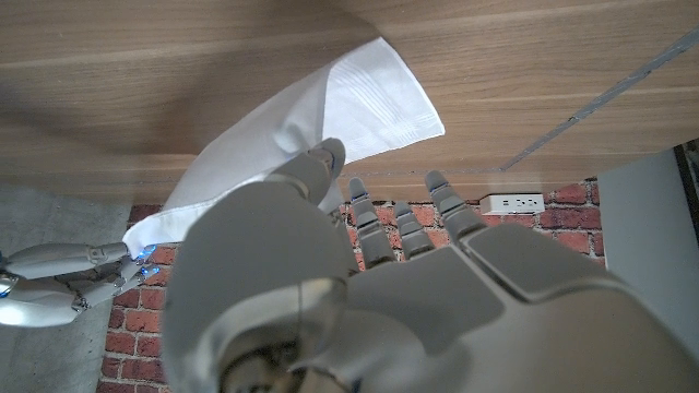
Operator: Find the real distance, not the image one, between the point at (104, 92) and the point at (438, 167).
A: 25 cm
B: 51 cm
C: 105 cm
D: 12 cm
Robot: B
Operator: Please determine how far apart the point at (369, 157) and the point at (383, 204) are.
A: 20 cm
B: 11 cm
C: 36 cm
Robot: C
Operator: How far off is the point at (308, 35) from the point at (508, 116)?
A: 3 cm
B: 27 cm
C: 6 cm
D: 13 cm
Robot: B
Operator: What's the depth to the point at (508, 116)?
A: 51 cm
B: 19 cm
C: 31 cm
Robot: C
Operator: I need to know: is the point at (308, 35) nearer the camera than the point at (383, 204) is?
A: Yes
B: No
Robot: A
